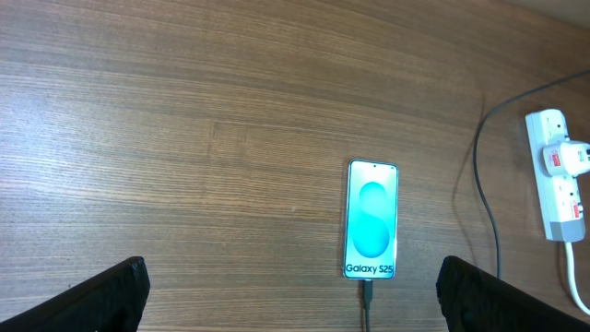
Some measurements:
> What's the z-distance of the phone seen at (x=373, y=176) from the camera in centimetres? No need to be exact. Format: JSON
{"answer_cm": 38}
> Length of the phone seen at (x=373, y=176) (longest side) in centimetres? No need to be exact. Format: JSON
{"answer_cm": 15}
